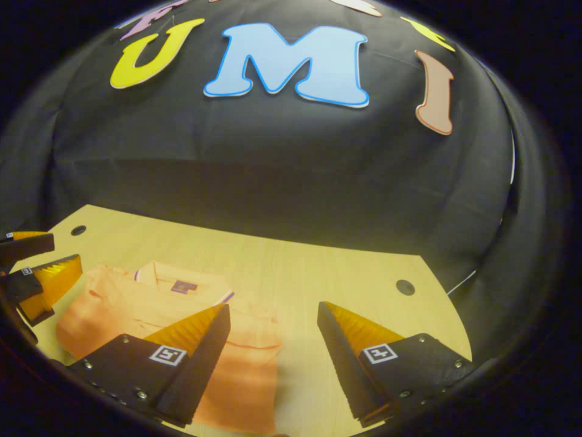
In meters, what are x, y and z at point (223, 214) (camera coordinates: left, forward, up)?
(0.161, 0.443, 0.011)

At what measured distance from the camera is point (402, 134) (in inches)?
14.15

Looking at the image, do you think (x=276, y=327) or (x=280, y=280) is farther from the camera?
(x=280, y=280)

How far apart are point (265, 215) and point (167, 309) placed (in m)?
0.309

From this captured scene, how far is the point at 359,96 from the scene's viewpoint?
326mm

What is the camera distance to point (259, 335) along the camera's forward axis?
8.70 inches

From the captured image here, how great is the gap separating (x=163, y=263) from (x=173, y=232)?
0.119 m

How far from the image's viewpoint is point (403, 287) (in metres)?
0.349

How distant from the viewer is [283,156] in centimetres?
39.0

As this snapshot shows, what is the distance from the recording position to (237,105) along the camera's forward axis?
0.338m

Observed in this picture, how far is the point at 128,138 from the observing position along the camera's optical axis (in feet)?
1.105

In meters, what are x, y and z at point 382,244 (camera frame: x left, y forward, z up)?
(-0.254, 0.492, -0.080)

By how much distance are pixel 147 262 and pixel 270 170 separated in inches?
13.11

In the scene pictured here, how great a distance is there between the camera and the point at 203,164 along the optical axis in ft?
1.270

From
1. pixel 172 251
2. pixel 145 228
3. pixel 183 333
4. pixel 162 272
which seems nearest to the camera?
pixel 183 333

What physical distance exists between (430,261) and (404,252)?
0.122 metres

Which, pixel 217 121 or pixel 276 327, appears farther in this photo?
pixel 217 121

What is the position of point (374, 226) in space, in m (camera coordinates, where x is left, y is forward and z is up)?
(-0.215, 0.466, -0.021)

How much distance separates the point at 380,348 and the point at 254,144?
0.413 meters

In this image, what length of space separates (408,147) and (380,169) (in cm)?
10.3

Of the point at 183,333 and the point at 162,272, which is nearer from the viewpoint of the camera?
the point at 183,333

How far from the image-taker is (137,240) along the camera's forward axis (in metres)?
0.332

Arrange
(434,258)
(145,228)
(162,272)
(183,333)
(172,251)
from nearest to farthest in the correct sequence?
(183,333), (162,272), (172,251), (145,228), (434,258)
